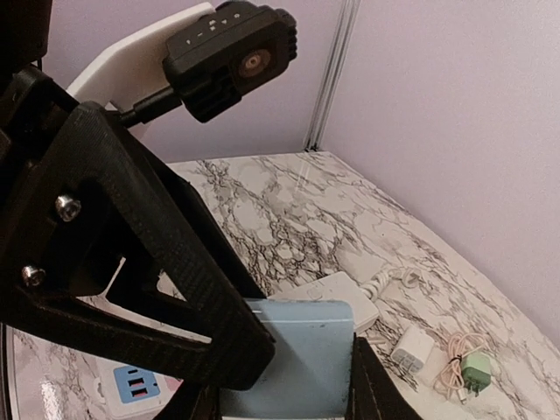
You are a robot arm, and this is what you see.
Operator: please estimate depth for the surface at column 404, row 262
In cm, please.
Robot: That's 46.1cm.
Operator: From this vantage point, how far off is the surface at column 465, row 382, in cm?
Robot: The surface at column 465, row 382 sits about 26.9cm away.
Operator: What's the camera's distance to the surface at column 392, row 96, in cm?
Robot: Estimated at 61.7cm.
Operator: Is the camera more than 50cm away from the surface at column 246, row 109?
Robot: yep
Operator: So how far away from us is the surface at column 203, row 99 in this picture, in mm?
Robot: Roughly 111mm.
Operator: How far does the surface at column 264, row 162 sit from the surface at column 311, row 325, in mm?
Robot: 585mm
